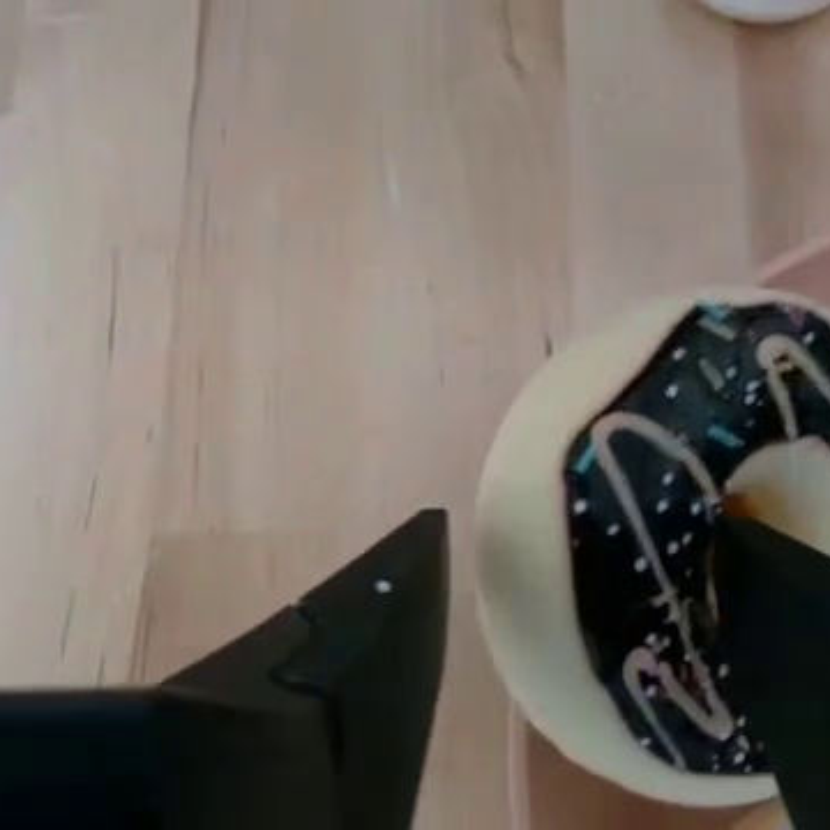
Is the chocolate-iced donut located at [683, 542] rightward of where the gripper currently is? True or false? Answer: True
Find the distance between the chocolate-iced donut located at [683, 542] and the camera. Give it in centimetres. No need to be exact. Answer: 10cm
